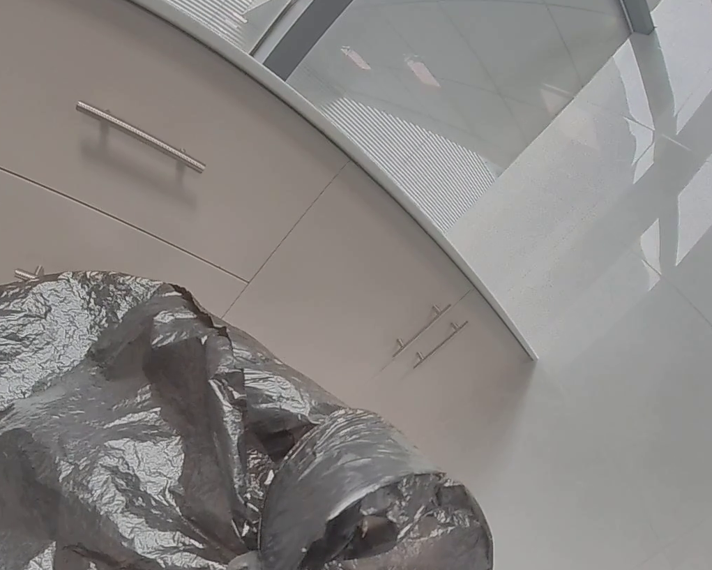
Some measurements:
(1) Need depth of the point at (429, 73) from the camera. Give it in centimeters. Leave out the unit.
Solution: 96.3
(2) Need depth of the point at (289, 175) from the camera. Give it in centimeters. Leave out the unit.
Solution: 45.2
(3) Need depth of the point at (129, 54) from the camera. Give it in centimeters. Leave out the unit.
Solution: 30.1
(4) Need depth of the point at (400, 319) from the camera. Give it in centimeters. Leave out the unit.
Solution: 68.7
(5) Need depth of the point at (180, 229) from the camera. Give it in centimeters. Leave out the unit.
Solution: 43.0
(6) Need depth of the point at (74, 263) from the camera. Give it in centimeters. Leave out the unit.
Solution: 38.4
